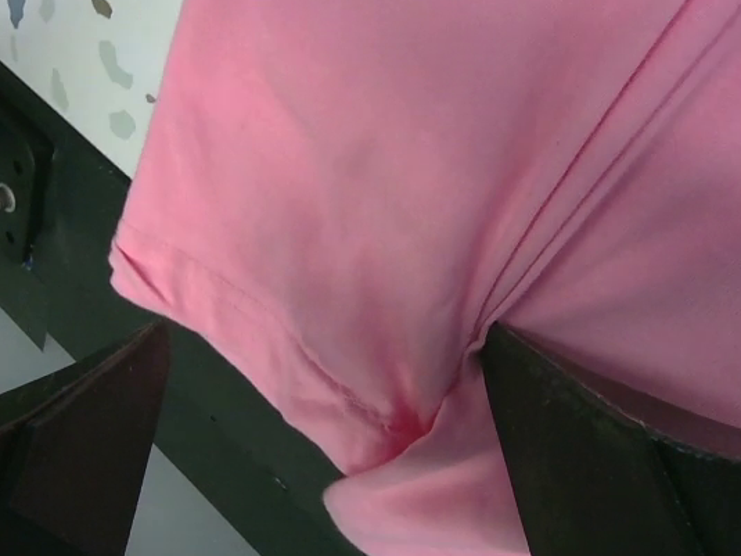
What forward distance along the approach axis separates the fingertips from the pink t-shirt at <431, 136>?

2.8 centimeters or so.

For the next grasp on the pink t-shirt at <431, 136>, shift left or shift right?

It's right for the pink t-shirt at <431, 136>.

